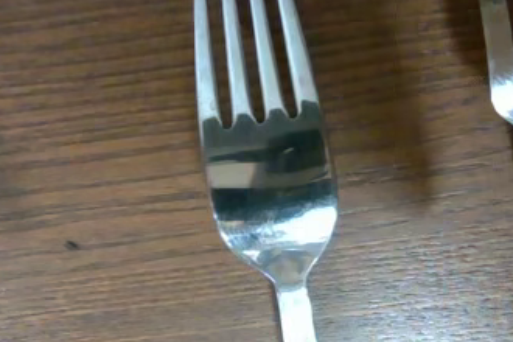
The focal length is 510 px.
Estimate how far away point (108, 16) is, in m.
0.11
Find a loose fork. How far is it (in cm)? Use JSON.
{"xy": [261, 170], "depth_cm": 10.3}
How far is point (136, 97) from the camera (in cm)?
11.4
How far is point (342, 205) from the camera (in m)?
0.12
